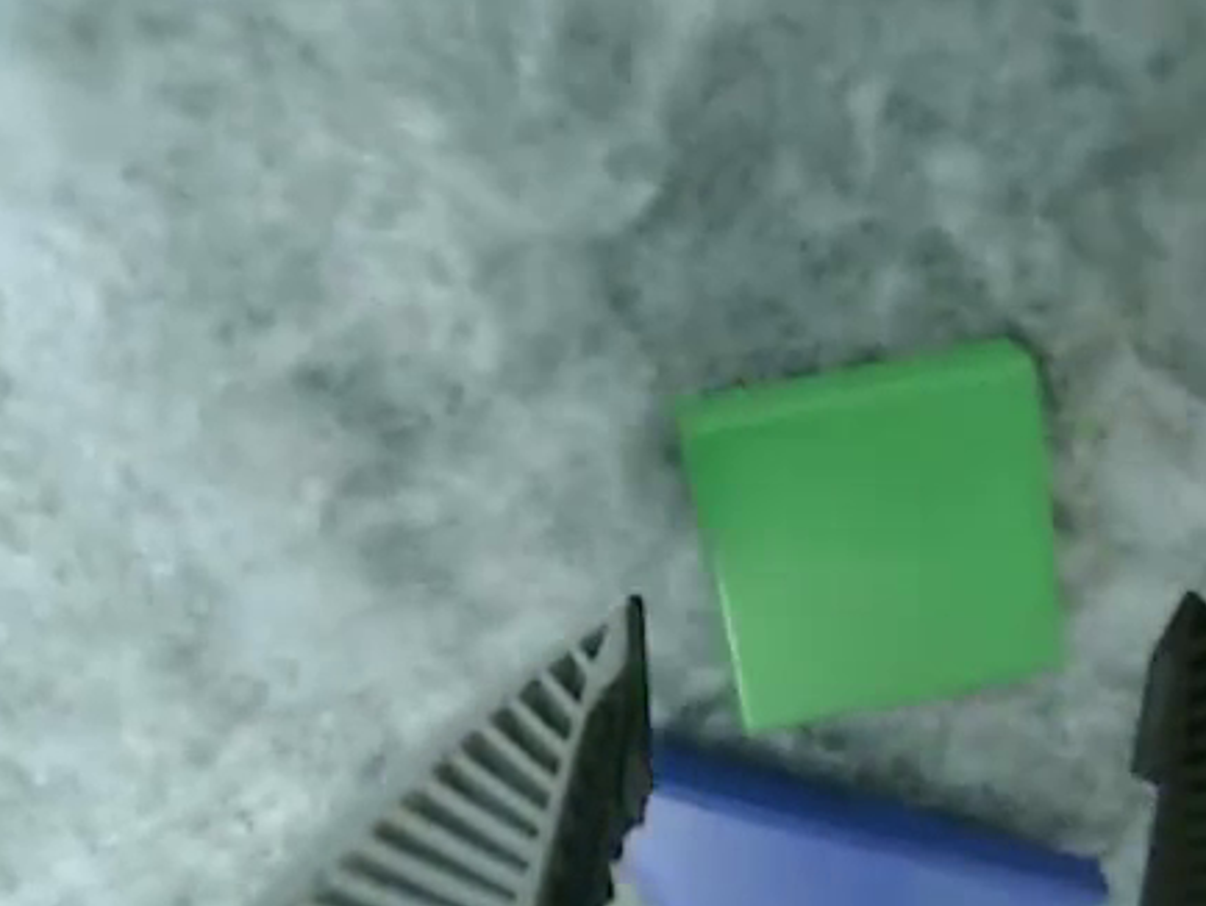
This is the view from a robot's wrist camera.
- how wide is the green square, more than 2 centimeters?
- Yes
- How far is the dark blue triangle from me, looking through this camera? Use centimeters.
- The estimated depth of the dark blue triangle from the camera is 14.4 centimeters.
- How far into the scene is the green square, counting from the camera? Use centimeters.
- The range from the camera to the green square is 12.5 centimeters.
